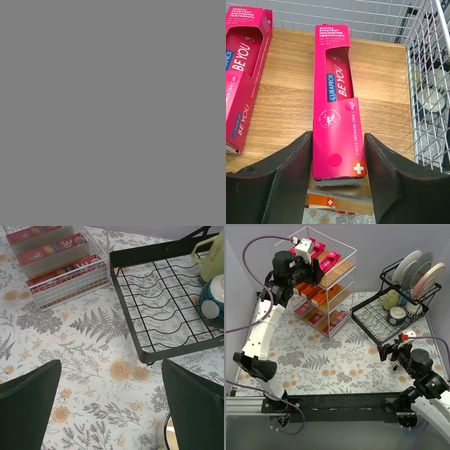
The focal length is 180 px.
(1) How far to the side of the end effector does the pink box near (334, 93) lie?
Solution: left: 0.3 cm
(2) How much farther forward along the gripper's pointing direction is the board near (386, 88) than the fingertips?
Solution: 6.5 cm
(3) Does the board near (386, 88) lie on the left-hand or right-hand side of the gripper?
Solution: right
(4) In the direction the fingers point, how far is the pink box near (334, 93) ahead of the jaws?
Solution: 3.0 cm
